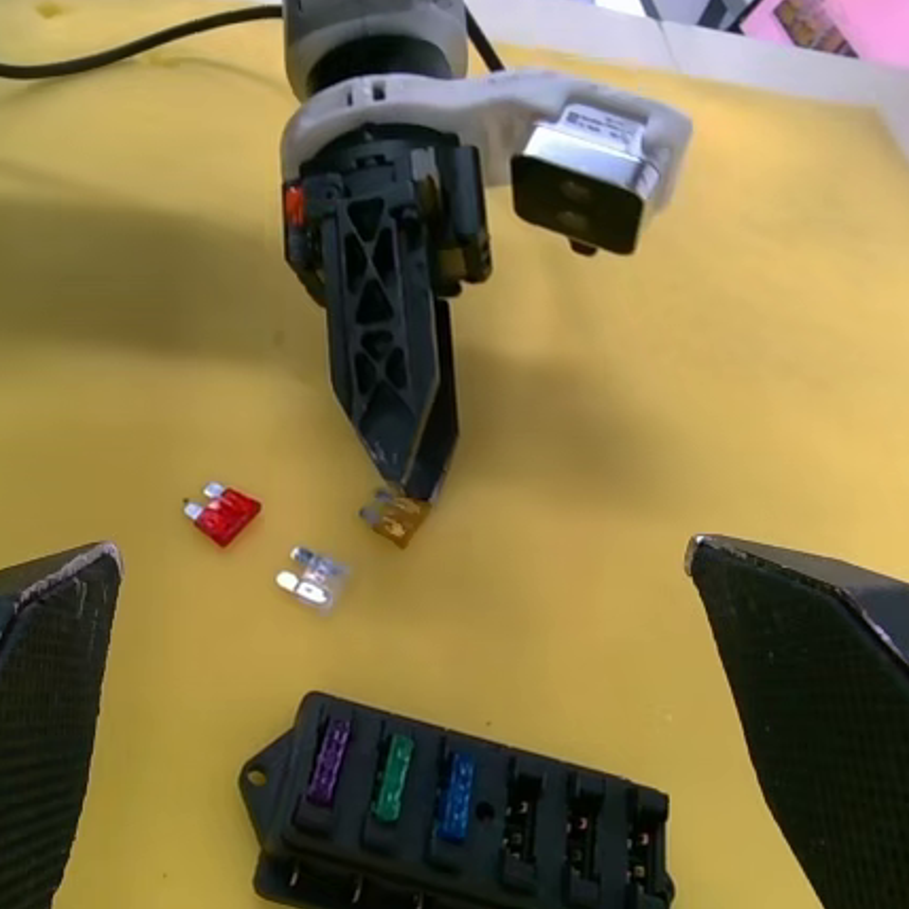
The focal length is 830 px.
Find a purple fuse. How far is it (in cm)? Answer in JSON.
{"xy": [340, 729], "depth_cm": 19.5}
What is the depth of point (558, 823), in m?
0.191
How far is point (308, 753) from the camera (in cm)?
19.2
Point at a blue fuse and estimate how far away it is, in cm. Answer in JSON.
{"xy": [452, 825], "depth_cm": 18.4}
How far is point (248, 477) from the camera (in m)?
0.260
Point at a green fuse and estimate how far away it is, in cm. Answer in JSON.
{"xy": [386, 810], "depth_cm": 18.3}
